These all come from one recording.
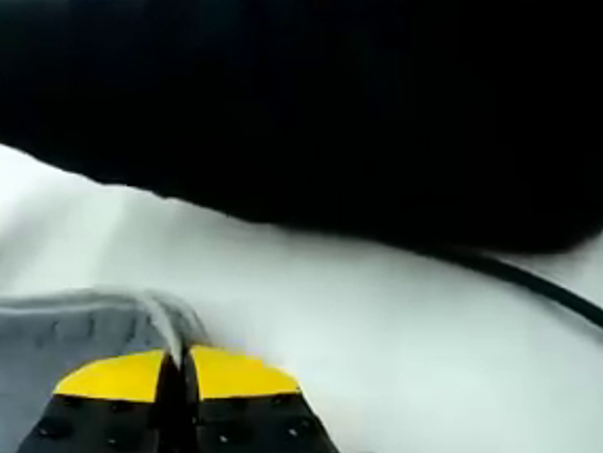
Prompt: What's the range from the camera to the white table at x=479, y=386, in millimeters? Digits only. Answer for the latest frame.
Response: 117

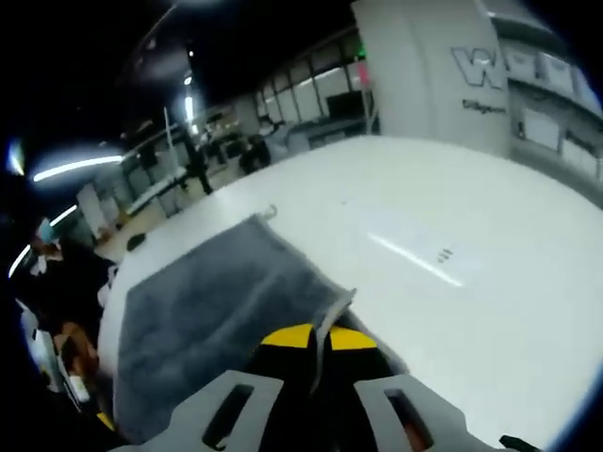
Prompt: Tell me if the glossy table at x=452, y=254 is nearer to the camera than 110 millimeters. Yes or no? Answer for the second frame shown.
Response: no

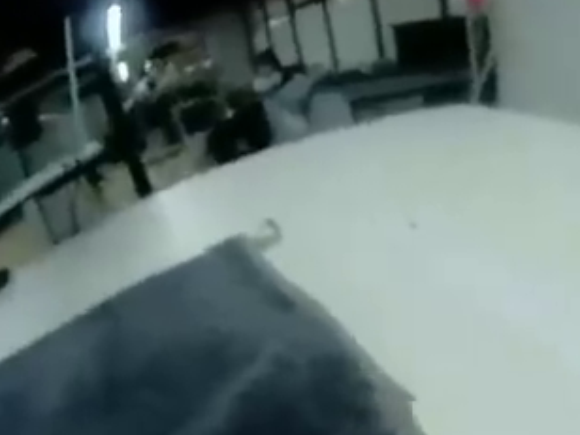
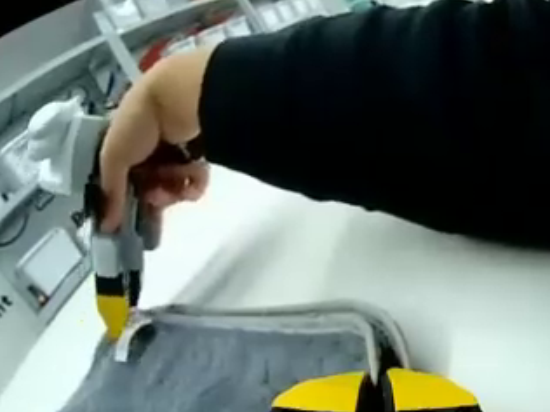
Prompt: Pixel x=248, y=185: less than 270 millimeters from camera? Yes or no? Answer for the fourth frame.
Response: no

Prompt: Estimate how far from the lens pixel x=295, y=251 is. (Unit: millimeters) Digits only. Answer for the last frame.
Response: 275

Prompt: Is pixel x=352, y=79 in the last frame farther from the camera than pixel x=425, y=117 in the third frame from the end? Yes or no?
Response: no

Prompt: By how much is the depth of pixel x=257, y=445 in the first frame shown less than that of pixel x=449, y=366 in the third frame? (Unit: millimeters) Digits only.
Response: 113

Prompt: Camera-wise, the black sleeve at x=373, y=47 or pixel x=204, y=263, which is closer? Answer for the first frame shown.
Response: black sleeve at x=373, y=47

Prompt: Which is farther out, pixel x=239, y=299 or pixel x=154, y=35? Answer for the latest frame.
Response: pixel x=154, y=35

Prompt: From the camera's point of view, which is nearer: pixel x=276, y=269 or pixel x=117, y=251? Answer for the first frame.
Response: pixel x=276, y=269

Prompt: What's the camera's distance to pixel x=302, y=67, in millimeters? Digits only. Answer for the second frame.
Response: 3406

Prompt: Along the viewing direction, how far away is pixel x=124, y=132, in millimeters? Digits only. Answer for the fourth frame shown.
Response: 229

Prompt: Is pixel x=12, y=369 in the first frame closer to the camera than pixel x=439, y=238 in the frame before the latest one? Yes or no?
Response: yes

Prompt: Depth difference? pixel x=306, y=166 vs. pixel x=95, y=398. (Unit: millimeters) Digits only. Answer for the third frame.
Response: 394

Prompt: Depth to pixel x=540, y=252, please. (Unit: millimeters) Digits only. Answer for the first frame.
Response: 141

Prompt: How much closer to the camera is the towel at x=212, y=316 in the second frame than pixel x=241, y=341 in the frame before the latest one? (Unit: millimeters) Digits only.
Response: 40

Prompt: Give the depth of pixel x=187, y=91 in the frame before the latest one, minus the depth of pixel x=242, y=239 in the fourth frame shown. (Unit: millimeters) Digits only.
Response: 4497

